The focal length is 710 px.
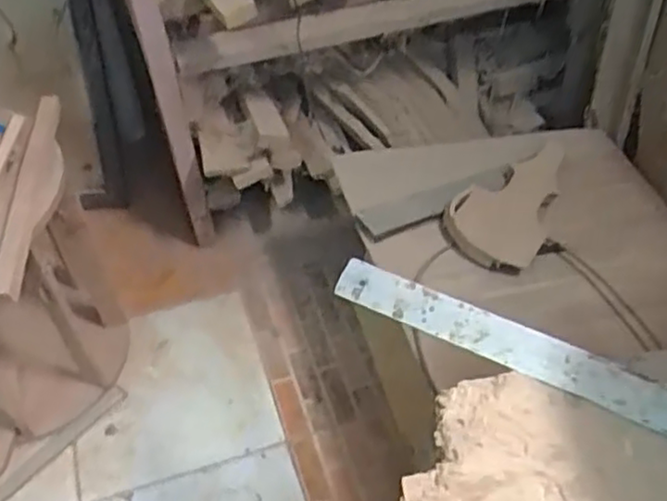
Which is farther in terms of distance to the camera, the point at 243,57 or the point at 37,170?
the point at 243,57

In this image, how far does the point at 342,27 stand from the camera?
1344 mm

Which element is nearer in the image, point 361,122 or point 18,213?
point 18,213

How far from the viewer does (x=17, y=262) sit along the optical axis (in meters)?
0.991

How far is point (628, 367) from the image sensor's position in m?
0.675

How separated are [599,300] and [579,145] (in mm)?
393

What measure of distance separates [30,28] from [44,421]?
0.792m

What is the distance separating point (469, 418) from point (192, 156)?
0.957m

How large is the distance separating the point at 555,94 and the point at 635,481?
4.140ft

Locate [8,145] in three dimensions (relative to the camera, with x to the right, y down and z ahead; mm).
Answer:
(-525, -170, 1148)

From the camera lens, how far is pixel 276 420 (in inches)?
58.21

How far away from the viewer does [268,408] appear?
149.5 cm

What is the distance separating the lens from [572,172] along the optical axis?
1.401 meters

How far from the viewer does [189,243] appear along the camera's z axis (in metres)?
1.752

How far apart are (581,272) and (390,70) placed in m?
0.580

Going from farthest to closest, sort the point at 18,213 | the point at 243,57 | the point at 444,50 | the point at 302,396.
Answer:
the point at 444,50, the point at 302,396, the point at 243,57, the point at 18,213

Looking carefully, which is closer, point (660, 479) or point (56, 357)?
point (660, 479)

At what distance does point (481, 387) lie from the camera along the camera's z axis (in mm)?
676

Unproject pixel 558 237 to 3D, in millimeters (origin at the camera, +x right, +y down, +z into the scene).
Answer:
(408, -23, 1289)

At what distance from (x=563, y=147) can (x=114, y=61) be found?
3.438 ft

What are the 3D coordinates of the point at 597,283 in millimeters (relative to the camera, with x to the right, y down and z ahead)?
(464, 58, 1250)

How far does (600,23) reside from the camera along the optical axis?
152.8 cm

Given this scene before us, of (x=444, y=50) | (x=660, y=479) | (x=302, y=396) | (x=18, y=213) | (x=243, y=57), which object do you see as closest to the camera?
(x=660, y=479)
